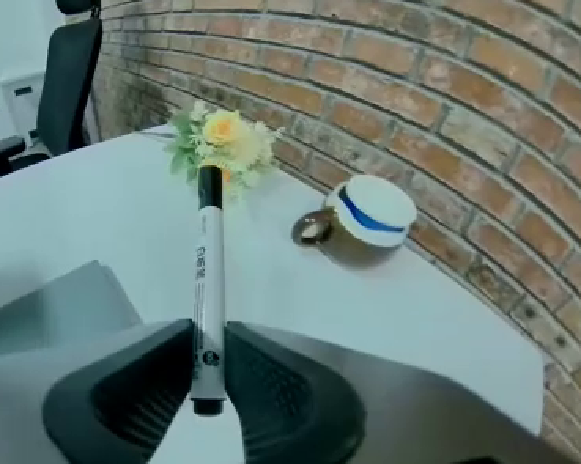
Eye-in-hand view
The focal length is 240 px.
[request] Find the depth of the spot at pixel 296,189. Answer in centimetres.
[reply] That's 37.6 cm.
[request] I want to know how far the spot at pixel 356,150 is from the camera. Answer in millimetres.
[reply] Somewhere near 430 mm.
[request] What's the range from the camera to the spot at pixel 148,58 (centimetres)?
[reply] The spot at pixel 148,58 sits about 61.0 cm away.
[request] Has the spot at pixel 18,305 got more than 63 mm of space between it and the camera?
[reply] Yes.
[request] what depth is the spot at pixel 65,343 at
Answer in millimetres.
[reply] Its depth is about 124 mm.
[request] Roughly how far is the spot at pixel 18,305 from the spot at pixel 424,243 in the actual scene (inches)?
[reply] I get 22.6 in.
